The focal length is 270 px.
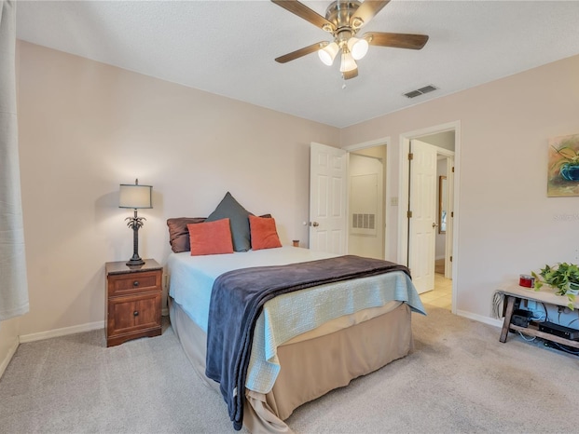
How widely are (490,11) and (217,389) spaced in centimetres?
318

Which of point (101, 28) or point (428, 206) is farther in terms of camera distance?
point (428, 206)

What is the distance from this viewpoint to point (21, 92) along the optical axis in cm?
236

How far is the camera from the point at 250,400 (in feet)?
4.59

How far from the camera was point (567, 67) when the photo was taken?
2469mm

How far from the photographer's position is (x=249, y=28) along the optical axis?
2145 millimetres

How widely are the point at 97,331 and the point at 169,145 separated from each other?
2002 mm

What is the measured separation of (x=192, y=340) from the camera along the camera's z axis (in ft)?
7.02

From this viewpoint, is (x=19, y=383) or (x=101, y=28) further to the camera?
(x=101, y=28)

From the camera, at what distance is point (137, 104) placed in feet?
9.44

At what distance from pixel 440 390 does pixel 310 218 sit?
2.67 metres

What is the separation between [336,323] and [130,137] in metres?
2.69

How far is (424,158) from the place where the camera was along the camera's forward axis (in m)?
4.02

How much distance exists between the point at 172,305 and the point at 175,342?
17.6 inches

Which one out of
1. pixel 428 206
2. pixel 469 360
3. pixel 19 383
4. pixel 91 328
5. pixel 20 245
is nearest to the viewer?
pixel 20 245

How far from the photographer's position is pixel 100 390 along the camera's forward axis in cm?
175

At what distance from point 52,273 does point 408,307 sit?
315 cm

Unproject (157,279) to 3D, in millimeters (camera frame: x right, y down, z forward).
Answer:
(-1195, 569, 2485)

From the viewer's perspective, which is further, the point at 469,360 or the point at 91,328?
the point at 91,328

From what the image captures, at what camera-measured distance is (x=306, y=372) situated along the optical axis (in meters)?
1.63

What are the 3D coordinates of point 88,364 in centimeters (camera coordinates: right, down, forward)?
(-149, 110, 204)

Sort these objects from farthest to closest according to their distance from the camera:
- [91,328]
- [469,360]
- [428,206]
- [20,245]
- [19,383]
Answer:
[428,206] > [91,328] > [469,360] > [19,383] > [20,245]

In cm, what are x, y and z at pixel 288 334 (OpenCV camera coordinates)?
(0, 65, 151)
